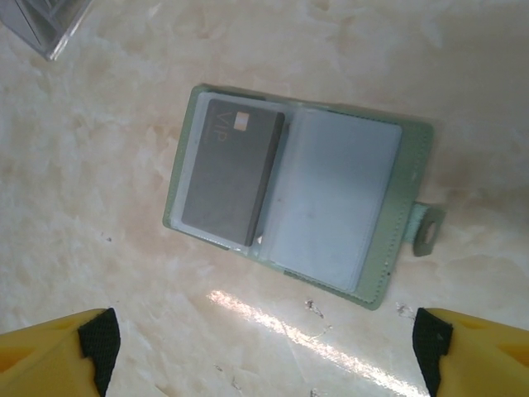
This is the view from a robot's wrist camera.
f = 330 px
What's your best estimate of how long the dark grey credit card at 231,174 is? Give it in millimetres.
Maybe 86 millimetres.
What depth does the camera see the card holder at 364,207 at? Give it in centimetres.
Depth: 18 centimetres.
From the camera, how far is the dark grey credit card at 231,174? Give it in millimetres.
Close to 211 millimetres.
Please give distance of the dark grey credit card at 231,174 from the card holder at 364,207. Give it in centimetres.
Estimated: 8 centimetres.
